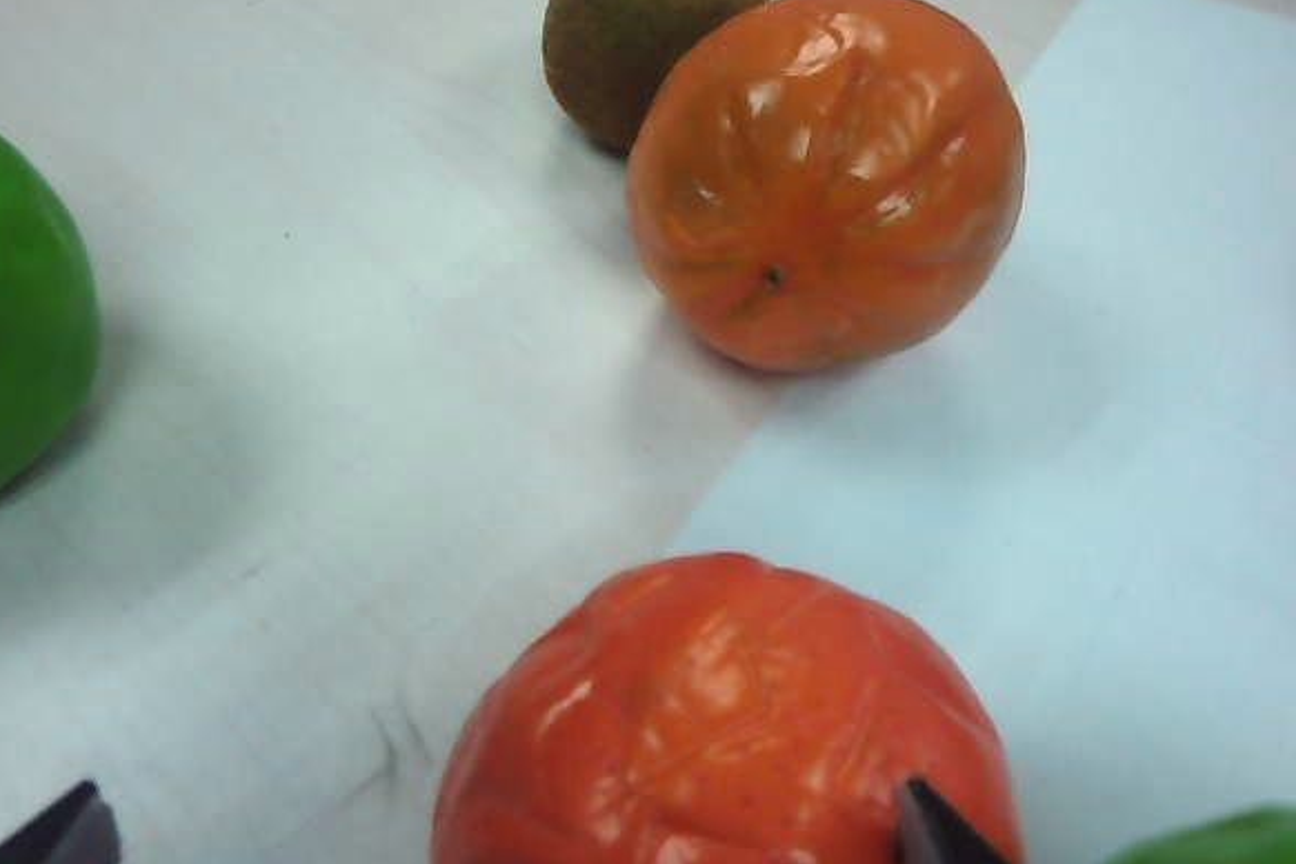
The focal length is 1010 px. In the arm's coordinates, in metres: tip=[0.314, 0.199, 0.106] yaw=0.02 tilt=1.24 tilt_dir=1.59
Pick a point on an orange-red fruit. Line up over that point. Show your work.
Orange-red fruit: at (719, 760)
Where the gripper would land: (516, 854)
Gap right in the picture ≈ 0.022 m
Gap up in the picture ≈ 0.008 m
Picture right, in the arm's axes = (cos(yaw), sin(yaw)) = (cos(0.02), sin(0.02)) = (1.000, 0.020)
Picture up, in the arm's axes = (-sin(yaw), cos(yaw)) = (-0.020, 1.000)
Move = gap right × picture right + gap up × picture up = 0.022 × (1.000, 0.020) + 0.008 × (-0.020, 1.000) = (0.022, 0.008) m
New position = tip + move = (0.314, 0.199) + (0.022, 0.008) = (0.336, 0.207) m
Distance to move = √(0.022² + 0.008²) = 0.023 m
Already lined up (within 0.02 m)? 0.023 ≥ 0.02, so no
